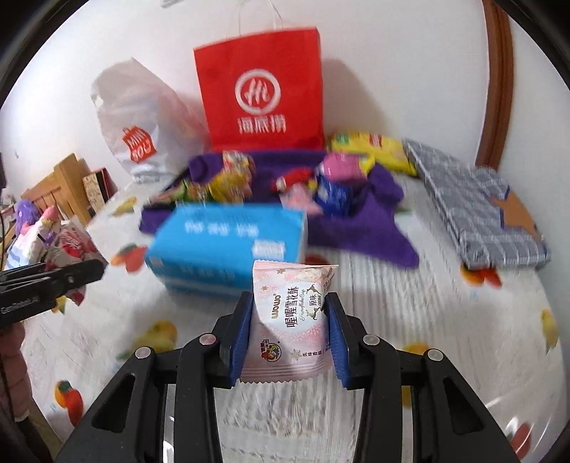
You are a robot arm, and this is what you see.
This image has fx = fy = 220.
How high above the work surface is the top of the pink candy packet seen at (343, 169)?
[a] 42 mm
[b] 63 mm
b
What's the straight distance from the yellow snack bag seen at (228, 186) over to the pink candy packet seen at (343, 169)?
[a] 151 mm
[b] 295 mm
a
